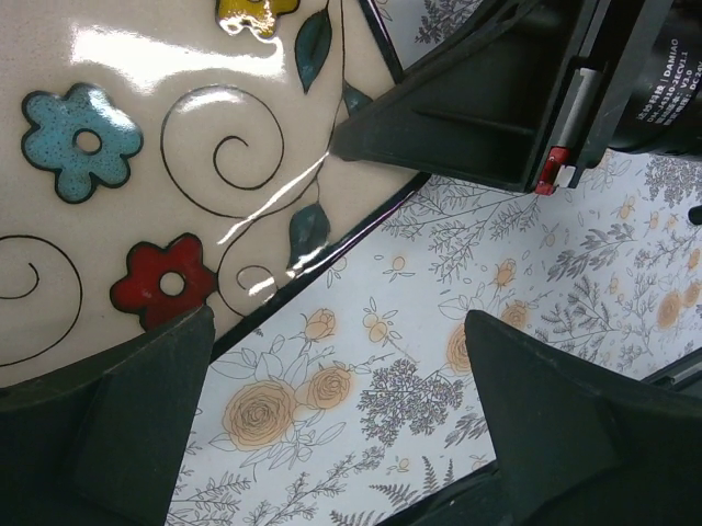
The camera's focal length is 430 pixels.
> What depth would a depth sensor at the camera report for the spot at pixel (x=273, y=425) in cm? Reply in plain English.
The estimated depth of the spot at pixel (x=273, y=425) from the camera is 23.4 cm.
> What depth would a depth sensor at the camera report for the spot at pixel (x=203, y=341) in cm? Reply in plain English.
The estimated depth of the spot at pixel (x=203, y=341) from the camera is 14.0 cm.
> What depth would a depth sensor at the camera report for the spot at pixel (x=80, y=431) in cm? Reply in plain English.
The estimated depth of the spot at pixel (x=80, y=431) from the camera is 7.6 cm.
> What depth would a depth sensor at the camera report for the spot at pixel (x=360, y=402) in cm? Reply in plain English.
The estimated depth of the spot at pixel (x=360, y=402) from the camera is 25.9 cm.
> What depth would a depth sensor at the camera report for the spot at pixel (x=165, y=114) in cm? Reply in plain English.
The estimated depth of the spot at pixel (x=165, y=114) from the camera is 17.2 cm.
